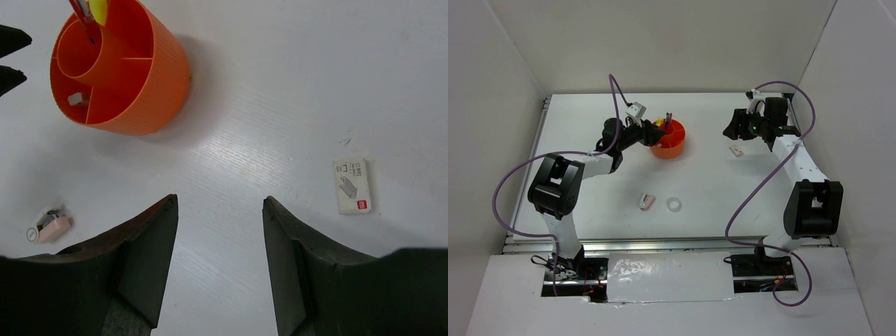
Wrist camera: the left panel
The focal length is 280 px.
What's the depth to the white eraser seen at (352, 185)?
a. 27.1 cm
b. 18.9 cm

a

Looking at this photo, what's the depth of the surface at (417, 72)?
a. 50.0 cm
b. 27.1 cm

b

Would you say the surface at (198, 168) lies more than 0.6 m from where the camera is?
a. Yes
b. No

b

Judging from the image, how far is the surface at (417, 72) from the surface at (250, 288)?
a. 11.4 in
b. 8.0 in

a

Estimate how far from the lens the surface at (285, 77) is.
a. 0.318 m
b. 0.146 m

a

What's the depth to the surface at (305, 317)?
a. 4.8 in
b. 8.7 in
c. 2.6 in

c

